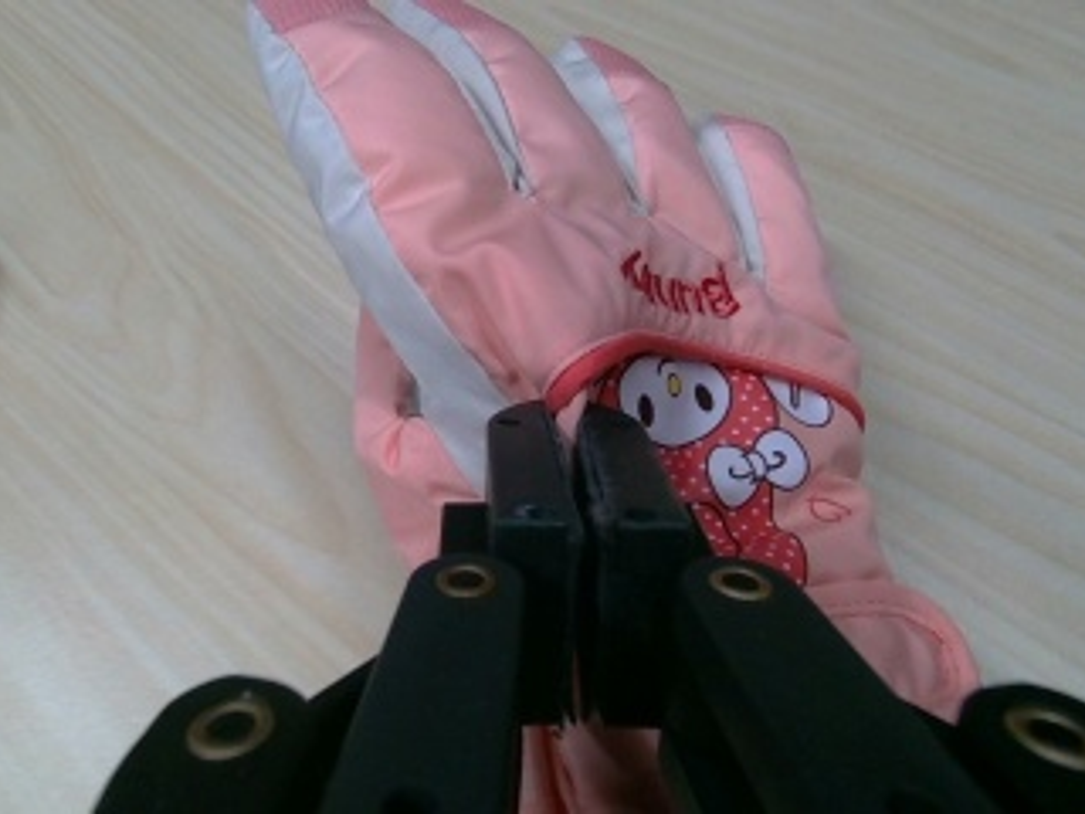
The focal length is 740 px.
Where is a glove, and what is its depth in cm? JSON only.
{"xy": [578, 239], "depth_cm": 12.4}
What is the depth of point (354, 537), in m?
0.182
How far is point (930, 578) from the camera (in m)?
0.162
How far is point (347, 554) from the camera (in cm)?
18.0
